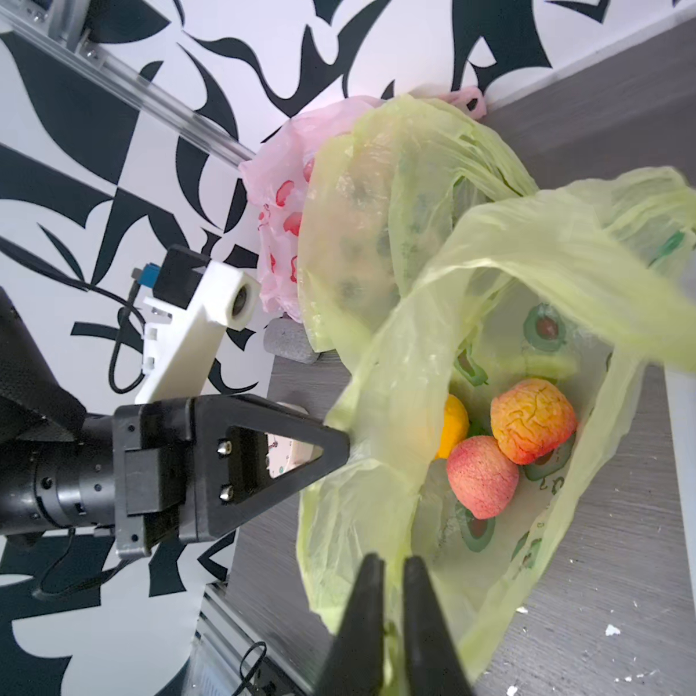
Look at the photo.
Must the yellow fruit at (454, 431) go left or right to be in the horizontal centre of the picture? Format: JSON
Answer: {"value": "left"}
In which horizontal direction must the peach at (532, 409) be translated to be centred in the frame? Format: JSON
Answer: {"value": "left"}
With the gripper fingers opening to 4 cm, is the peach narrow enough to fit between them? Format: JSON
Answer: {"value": false}
